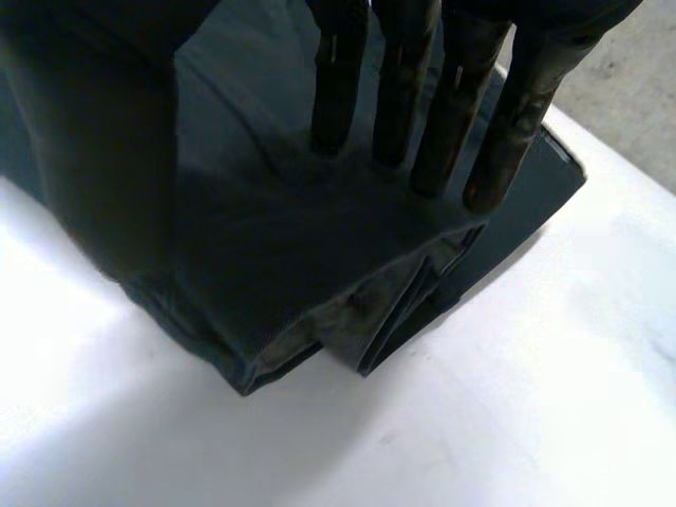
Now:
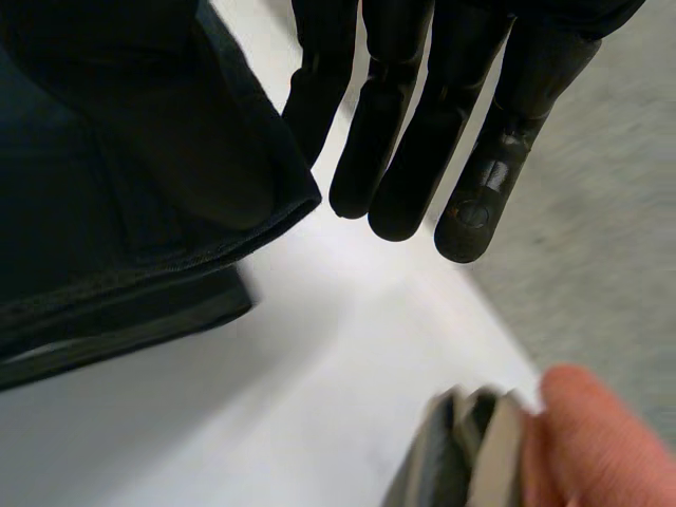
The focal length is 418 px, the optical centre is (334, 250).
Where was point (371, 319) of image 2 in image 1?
[608, 242]
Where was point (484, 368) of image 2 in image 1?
out of view
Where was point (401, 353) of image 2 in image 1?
[647, 270]
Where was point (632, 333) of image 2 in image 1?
out of view
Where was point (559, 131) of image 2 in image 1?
out of view
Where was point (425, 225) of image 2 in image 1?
[622, 160]
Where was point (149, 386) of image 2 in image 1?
[476, 287]
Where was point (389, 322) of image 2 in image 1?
[625, 245]
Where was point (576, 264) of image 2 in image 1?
out of view
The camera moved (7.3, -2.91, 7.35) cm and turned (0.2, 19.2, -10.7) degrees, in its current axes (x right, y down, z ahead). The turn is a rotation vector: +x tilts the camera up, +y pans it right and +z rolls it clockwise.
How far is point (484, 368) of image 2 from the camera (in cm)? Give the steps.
In image 1: out of view, so can't triangulate
Estimated depth ≈ 44.9 cm
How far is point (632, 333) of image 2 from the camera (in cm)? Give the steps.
In image 1: out of view, so can't triangulate
Estimated depth ≈ 51.8 cm
